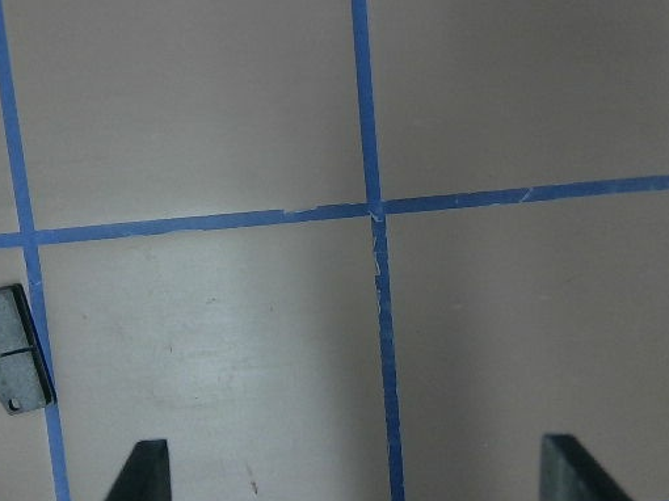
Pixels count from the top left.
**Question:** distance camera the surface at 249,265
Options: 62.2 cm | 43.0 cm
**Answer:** 43.0 cm

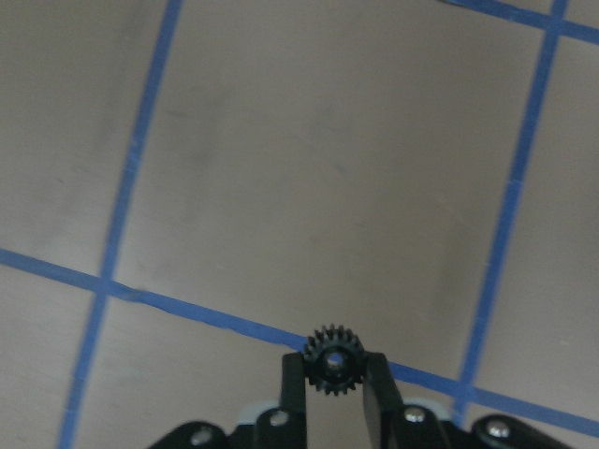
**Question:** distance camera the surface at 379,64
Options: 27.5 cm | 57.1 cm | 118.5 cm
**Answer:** 27.5 cm

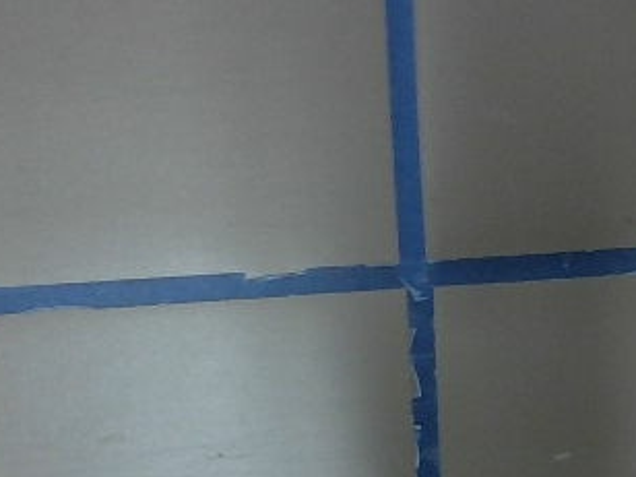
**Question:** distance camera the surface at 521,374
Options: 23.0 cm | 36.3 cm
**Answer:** 36.3 cm

